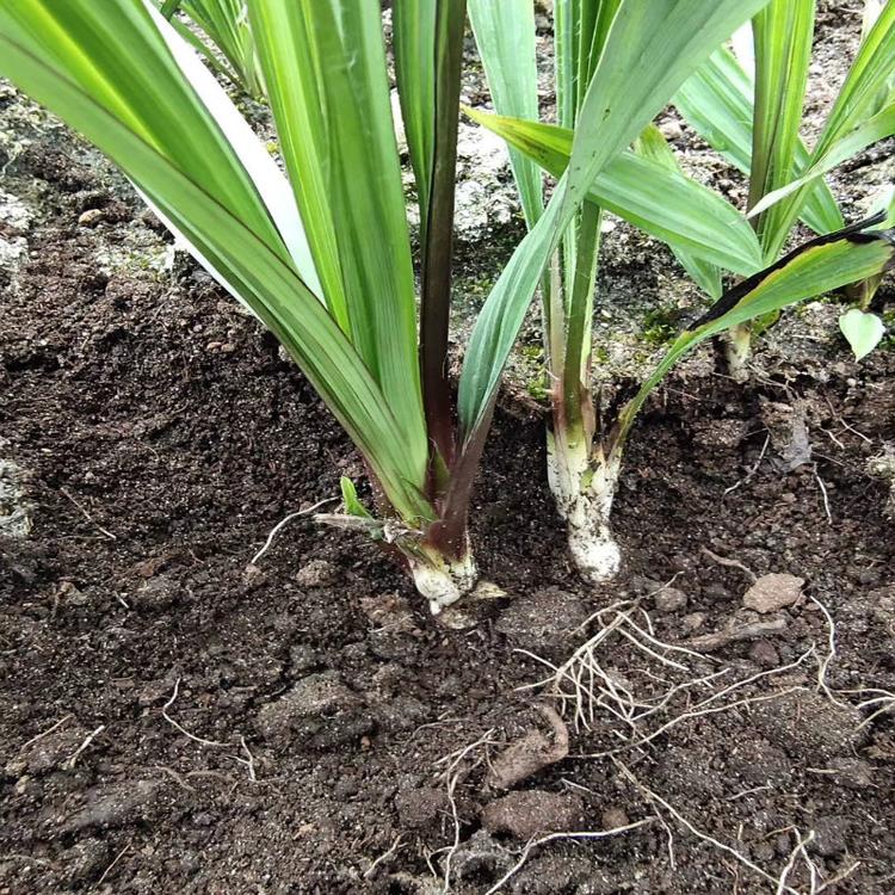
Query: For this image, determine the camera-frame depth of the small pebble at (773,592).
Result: About 40.3 centimetres
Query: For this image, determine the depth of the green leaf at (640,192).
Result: About 34.6 centimetres
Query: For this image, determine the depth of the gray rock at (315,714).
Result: About 37.1 centimetres
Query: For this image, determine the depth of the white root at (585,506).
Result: About 41.5 centimetres
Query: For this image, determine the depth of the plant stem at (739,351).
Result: About 45.2 centimetres
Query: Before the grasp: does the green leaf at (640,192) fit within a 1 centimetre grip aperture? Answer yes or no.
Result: No
